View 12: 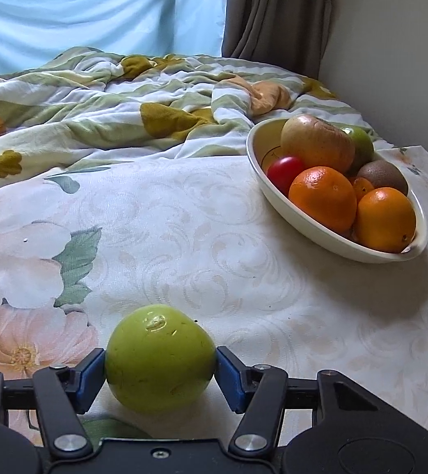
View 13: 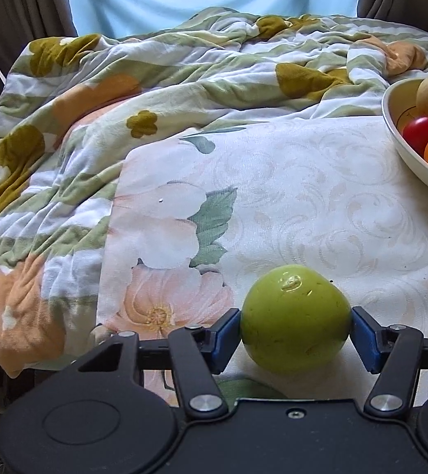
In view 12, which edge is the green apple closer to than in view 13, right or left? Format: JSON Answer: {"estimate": "left"}
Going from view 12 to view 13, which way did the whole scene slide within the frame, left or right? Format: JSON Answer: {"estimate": "right"}
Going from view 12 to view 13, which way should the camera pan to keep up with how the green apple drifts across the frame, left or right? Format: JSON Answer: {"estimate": "right"}
